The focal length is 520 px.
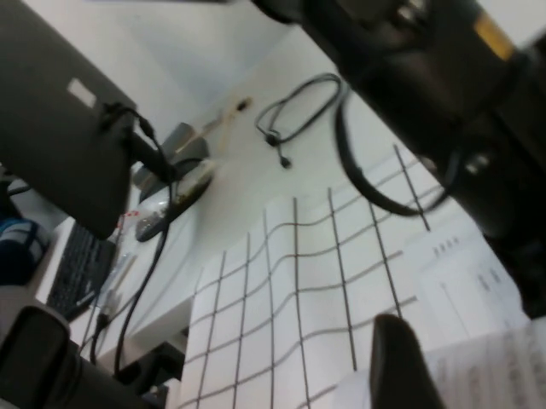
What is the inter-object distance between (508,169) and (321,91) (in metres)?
0.56

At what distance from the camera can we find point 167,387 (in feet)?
1.57

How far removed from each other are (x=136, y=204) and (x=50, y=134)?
1.044 feet

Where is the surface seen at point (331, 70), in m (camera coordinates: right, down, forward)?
(0.088, -0.213, 0.759)

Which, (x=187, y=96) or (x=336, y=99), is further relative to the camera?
(x=187, y=96)

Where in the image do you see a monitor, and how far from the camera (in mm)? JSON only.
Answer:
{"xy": [59, 145], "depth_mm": 625}

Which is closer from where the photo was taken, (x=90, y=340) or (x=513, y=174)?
(x=513, y=174)

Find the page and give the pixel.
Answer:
(486, 366)

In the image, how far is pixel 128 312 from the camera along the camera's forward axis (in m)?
0.64

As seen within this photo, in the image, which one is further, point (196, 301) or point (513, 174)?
point (196, 301)

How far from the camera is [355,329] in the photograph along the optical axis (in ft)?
1.23

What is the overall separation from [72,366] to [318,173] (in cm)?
31.7

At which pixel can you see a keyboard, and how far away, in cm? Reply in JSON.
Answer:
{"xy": [77, 273], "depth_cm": 82.1}

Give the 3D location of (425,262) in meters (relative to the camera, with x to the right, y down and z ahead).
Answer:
(0.110, 0.033, 0.370)

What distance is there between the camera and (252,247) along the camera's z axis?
1.842 ft

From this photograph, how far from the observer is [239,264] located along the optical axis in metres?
0.56

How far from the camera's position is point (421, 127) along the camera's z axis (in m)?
0.20

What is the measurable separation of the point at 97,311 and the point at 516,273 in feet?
1.91

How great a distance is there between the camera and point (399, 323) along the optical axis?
0.11 meters

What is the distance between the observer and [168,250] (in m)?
0.72
